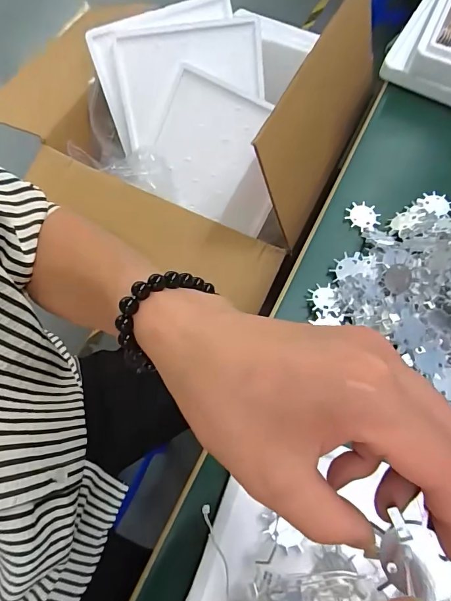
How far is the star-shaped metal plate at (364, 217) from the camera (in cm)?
43.4
